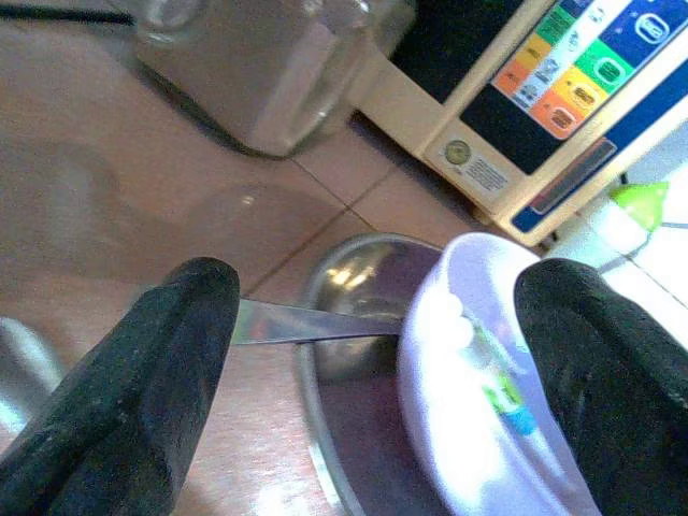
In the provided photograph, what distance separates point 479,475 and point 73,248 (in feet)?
0.52

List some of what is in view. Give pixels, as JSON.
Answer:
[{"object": "metal plate", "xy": [344, 307]}]

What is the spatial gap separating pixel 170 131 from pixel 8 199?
91mm

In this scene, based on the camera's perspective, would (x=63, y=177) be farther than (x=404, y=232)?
No

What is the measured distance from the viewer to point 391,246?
212 millimetres

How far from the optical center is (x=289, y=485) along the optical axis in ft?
0.47

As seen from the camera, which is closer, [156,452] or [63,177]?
[156,452]

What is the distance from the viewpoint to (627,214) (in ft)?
1.19

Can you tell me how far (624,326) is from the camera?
0.224 ft

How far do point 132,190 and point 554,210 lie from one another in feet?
0.95

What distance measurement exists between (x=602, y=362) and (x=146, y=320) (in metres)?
0.07

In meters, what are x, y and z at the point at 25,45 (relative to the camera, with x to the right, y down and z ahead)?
(-0.157, -0.104, 0.209)

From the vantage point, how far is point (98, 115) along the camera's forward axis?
20.6cm

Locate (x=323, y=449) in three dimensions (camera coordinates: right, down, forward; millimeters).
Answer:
(-9, 70, 155)

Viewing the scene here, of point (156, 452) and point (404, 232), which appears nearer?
point (156, 452)

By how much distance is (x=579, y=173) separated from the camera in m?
0.31

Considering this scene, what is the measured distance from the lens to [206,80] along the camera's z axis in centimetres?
22.4

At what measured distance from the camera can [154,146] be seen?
0.21m
